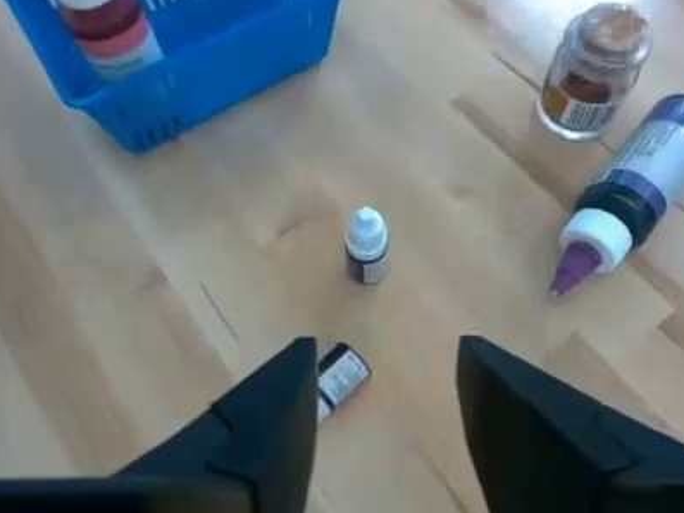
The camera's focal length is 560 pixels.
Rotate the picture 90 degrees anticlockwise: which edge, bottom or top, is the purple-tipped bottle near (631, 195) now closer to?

Top

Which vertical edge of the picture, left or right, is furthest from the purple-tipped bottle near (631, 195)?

Left

